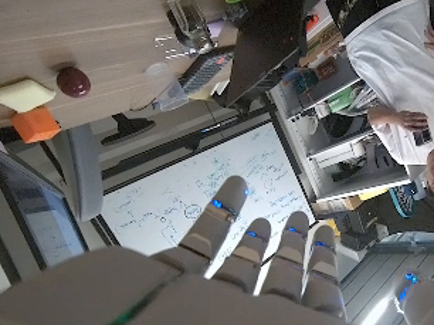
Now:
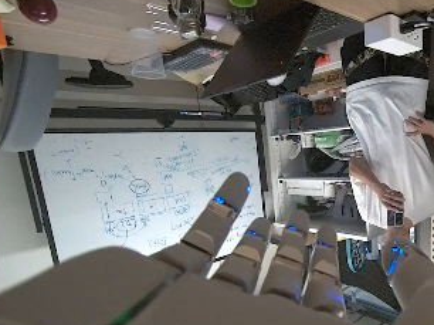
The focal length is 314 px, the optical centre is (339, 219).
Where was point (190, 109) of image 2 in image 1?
[209, 125]
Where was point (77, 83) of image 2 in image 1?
[111, 141]
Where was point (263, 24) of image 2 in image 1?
[255, 11]
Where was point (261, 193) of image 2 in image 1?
[296, 177]
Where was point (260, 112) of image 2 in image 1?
[269, 101]
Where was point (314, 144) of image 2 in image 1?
[329, 110]
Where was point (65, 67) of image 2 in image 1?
[98, 131]
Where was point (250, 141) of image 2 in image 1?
[270, 132]
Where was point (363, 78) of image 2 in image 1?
[358, 23]
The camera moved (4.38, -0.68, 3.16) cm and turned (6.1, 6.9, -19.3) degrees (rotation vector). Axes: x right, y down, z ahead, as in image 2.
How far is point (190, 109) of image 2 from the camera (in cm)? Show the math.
Match in image 1: (209, 125)
Lens distortion: small, but non-square pixels can throw off triangulation
Depth ≈ 186.0 cm
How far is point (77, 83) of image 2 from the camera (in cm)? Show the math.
Match in image 1: (111, 141)
Lens distortion: small, but non-square pixels can throw off triangulation
Depth ≈ 140.6 cm
